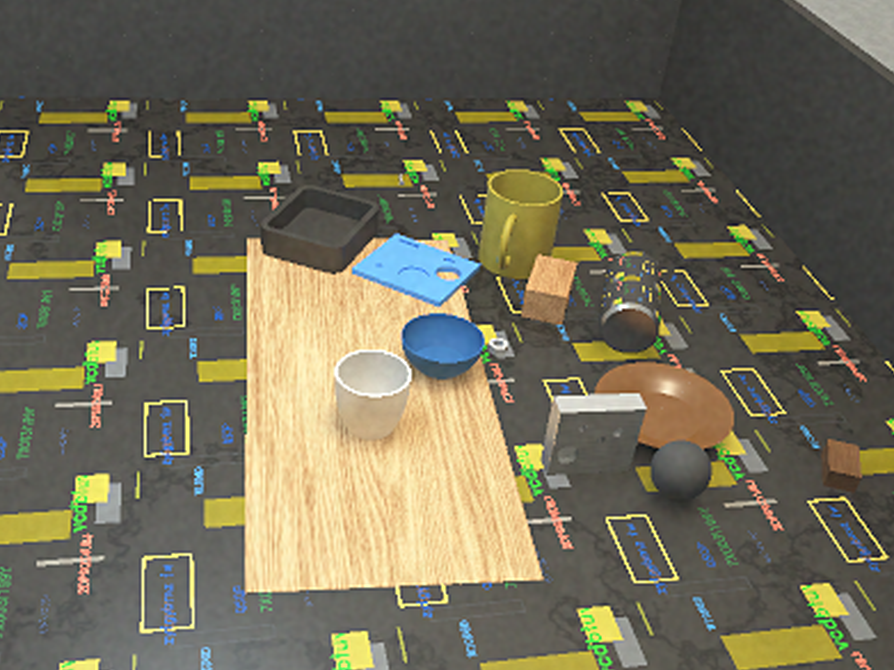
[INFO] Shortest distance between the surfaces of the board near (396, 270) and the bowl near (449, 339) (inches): 3
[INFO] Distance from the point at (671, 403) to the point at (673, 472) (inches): 6
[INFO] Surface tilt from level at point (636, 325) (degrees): 90
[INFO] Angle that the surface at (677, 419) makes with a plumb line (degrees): 90
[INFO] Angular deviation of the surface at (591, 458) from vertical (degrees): 0
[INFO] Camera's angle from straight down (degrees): 55
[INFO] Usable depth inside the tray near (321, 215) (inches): 1
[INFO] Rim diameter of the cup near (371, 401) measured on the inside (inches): 3
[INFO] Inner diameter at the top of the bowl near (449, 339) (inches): 3
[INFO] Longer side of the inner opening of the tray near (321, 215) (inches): 4
